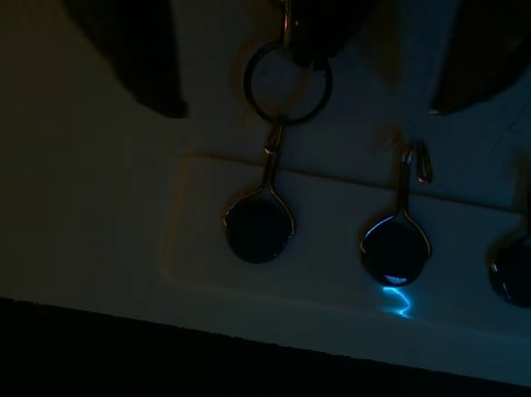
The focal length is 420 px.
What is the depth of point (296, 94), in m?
0.12
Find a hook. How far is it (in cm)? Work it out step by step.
Position in the image: (424, 169)
Edges: (399, 175), (432, 178)
Apparent span = √((432 - 399)² + (178 - 175)²) = 33 px
Real span ≈ 1.0 cm
Distance from the camera = focal length × real span / apparent span = 420 × 1.0 / 33 = 12.7 cm
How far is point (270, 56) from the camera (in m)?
0.12
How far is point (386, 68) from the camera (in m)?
0.12
